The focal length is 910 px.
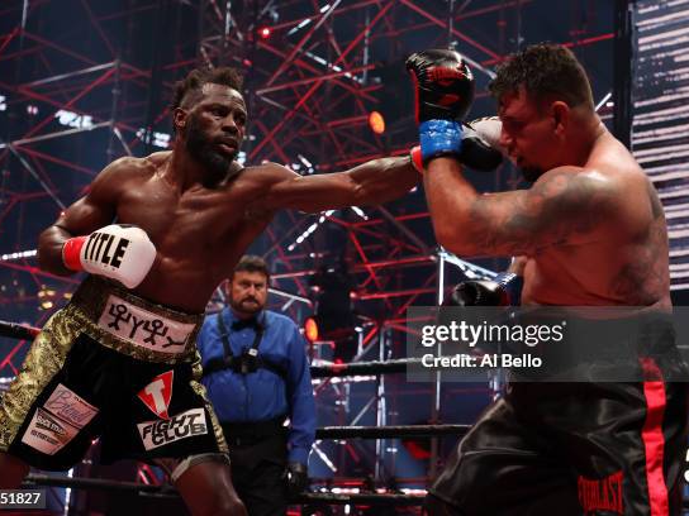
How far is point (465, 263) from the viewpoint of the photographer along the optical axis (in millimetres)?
8877

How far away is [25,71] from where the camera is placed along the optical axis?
12.3 metres

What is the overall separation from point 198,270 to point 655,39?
5.24m

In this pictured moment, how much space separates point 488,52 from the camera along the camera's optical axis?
877 centimetres

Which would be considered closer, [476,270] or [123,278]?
[123,278]

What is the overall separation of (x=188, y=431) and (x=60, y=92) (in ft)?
35.0

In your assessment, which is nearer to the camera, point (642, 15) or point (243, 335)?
point (243, 335)

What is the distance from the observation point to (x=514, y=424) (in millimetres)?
1858

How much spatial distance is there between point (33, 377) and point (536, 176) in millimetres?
1511

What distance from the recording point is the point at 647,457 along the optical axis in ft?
5.30

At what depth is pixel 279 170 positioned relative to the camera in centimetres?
268

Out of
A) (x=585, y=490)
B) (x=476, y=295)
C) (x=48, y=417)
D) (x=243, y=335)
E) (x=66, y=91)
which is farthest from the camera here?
(x=66, y=91)

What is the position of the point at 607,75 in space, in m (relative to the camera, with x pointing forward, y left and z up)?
(9.62, -2.78, 1.93)

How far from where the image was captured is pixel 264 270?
3747mm

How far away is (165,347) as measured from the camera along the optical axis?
8.44 feet

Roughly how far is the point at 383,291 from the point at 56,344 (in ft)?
26.1

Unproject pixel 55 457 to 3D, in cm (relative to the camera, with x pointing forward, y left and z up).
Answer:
(252, 80, -55)

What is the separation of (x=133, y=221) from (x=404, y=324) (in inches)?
325

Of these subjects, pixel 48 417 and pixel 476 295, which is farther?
pixel 48 417

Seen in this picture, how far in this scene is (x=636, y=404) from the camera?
1650 mm

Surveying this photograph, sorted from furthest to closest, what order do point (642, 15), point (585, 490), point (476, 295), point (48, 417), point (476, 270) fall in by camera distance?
point (476, 270) > point (642, 15) > point (48, 417) > point (476, 295) > point (585, 490)

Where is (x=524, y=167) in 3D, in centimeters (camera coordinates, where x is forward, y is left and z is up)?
(188, -37, 19)

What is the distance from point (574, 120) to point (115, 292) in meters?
1.38
